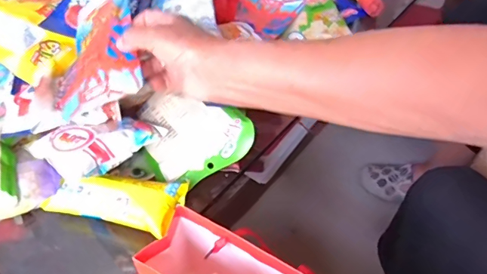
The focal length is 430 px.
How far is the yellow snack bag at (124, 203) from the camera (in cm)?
45.1
